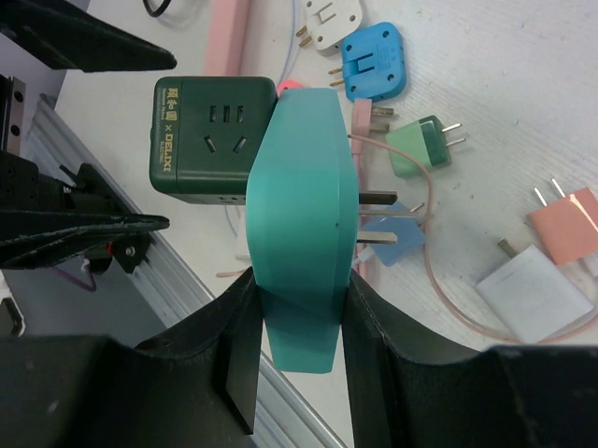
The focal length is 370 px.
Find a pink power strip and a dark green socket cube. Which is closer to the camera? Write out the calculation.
Pink power strip: pixel (231, 21), depth ≈ 39.4 cm
Dark green socket cube: pixel (210, 121), depth ≈ 16.3 cm
Depths: 16.3 < 39.4
Closer: dark green socket cube
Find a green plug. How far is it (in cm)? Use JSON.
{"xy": [422, 139], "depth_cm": 29.8}
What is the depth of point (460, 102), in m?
0.308
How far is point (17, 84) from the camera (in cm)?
20.4
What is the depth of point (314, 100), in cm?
16.6
